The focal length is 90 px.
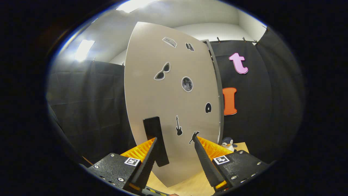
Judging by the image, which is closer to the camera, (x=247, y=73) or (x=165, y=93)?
(x=165, y=93)

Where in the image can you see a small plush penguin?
(227, 143)

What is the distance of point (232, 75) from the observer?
2.528 feet

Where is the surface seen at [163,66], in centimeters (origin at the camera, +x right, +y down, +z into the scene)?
(-2.7, -8.5, 17.2)

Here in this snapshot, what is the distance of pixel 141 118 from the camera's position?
0.451ft

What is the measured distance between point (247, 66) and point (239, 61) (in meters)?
0.113

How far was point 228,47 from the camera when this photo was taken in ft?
2.392

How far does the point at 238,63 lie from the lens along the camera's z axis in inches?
27.93

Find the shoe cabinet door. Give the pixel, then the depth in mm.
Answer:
[163, 109], 169 mm

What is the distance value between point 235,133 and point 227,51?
3.467ft

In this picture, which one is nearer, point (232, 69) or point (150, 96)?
point (150, 96)

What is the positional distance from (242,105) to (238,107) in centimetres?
5.5

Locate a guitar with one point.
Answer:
(178,127)

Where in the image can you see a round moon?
(187, 84)

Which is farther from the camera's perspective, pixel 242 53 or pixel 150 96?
pixel 242 53

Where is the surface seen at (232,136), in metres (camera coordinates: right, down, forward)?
(0.606, 0.431, 0.749)

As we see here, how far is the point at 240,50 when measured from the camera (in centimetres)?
66.4

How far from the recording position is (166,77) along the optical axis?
176 millimetres

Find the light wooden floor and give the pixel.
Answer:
[190,185]

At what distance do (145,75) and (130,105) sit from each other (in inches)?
2.53

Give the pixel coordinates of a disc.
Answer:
[208, 107]

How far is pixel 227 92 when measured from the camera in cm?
80.2

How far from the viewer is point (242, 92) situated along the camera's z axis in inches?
28.62
